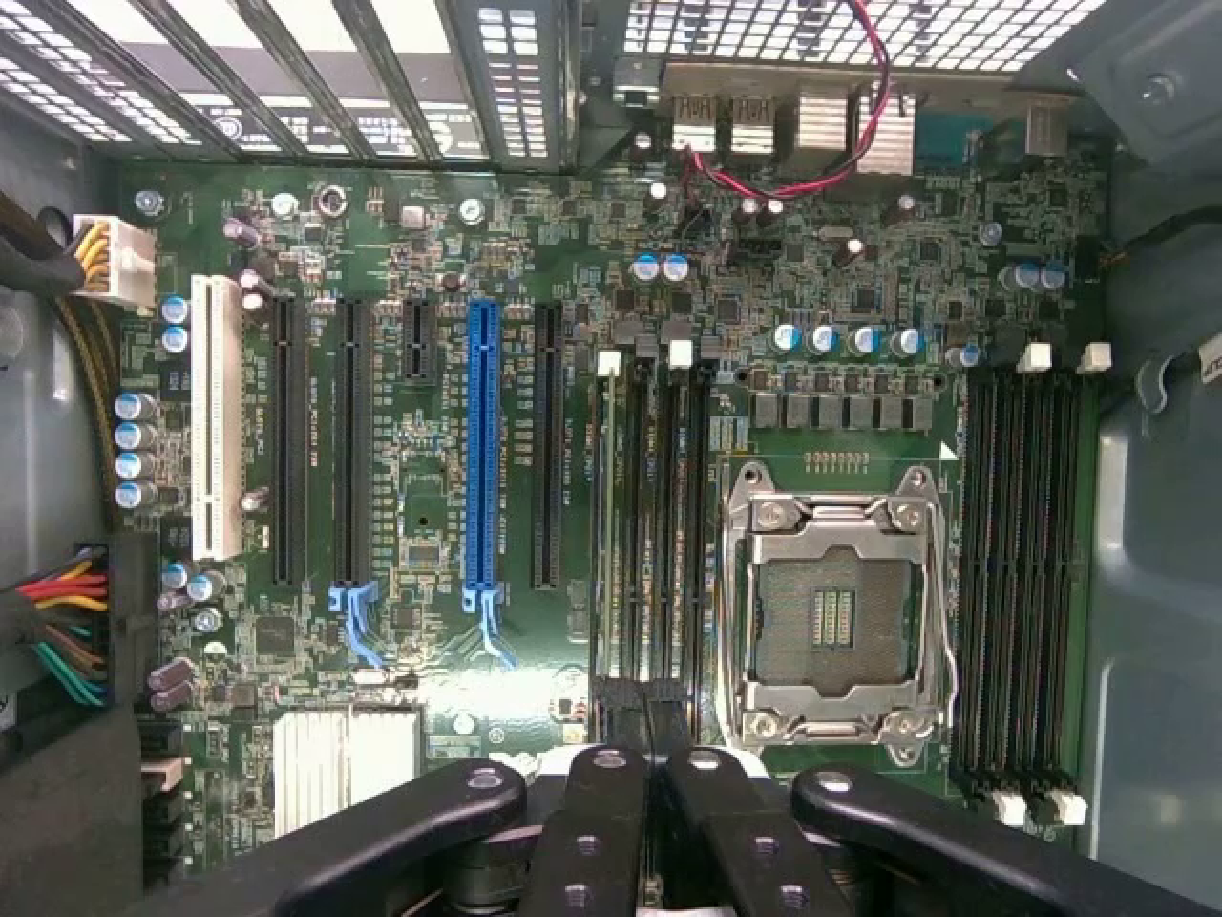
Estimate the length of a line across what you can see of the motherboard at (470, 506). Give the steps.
True size ≈ 31.8 cm
Endpoints: (126, 517), (1090, 489)
Apparent size = √((1090 - 126)² + (517 - 489)²) = 964 px
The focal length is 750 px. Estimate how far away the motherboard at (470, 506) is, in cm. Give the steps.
Distance = focal length × true size / apparent size = 750 × 31.8 / 964 = 24.7 cm
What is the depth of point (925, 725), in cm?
25.1
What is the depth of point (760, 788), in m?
0.11
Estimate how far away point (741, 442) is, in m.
0.25
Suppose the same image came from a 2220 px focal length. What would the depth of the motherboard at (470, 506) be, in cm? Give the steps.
Distance = focal length × true size / apparent size = 2220 × 31.8 / 964 = 73.2 cm
